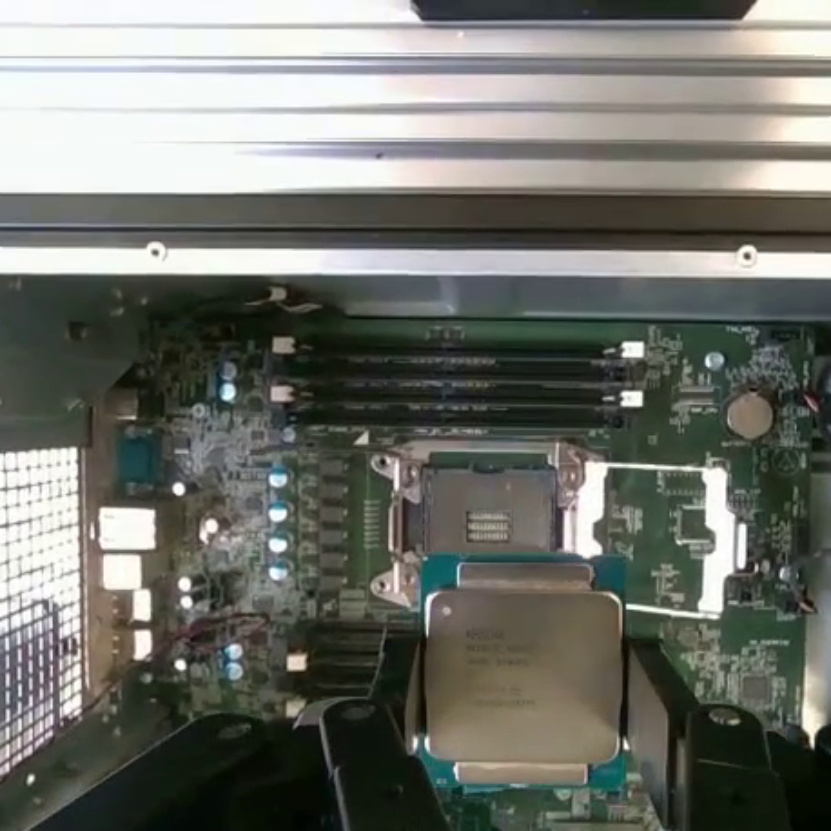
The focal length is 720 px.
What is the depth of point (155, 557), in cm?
30.6
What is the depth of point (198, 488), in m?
0.32
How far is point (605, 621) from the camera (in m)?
0.16
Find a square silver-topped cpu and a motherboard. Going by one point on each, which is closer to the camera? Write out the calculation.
Square silver-topped cpu: at (525, 663), depth ~ 15.7 cm
Motherboard: at (331, 449), depth ~ 32.0 cm
Comparison: 15.7 < 32.0
Closer: square silver-topped cpu
